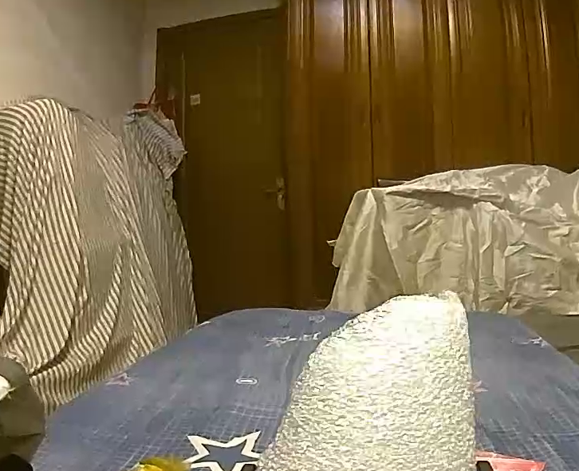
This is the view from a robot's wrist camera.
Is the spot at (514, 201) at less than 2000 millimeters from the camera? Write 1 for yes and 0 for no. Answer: 1
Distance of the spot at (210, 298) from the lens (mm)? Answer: 2768 millimeters
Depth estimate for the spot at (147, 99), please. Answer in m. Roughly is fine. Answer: 2.87 meters
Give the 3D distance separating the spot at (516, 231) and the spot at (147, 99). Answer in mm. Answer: 2264 millimeters
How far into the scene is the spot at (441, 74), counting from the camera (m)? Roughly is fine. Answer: 2.09 meters
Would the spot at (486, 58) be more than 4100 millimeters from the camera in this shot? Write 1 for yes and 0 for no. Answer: 0
